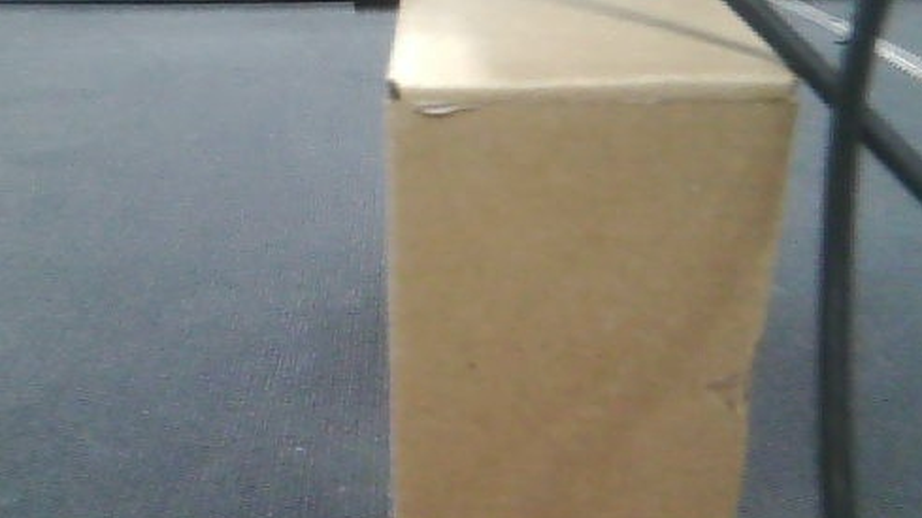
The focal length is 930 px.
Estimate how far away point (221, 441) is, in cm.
30.3
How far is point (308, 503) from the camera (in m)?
0.276
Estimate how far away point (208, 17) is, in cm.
96.2
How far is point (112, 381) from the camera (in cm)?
34.3
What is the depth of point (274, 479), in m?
0.285
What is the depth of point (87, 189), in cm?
52.3
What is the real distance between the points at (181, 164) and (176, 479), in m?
0.301
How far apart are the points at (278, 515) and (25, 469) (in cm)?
8.6
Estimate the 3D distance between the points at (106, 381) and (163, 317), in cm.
4.8
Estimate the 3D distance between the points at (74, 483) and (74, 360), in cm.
7.8
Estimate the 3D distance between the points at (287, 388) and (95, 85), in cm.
46.3
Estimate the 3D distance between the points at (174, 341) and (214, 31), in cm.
61.9
